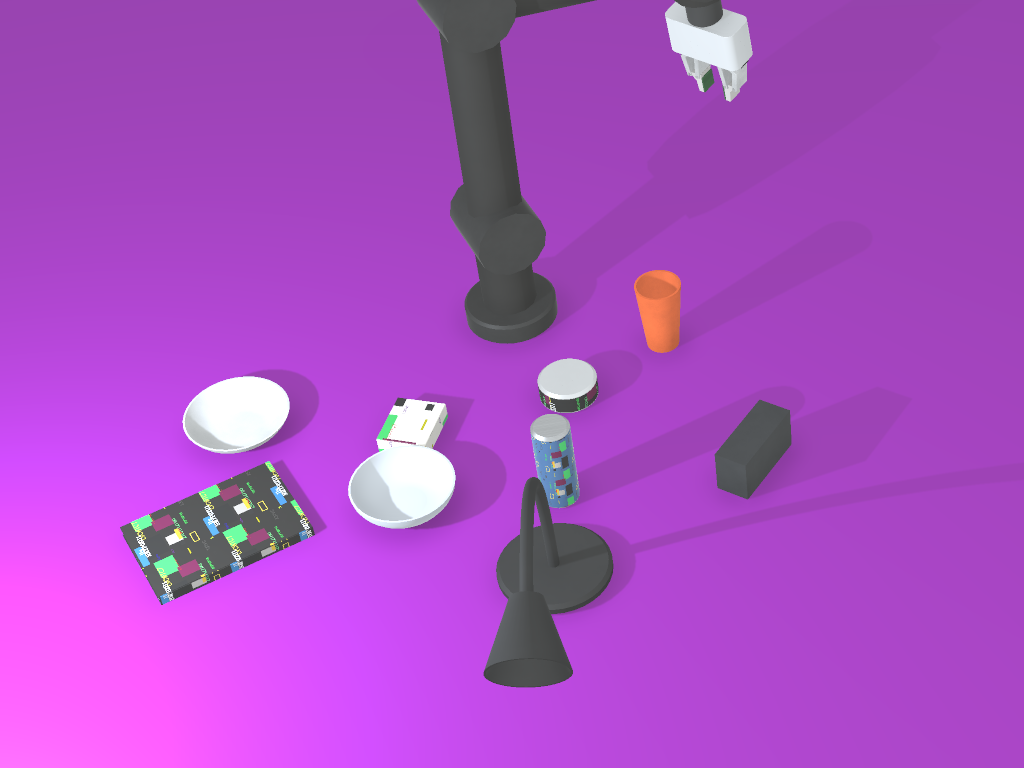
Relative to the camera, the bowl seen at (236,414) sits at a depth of ten feet.
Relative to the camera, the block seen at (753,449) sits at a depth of nine feet.
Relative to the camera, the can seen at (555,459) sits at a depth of nine feet.
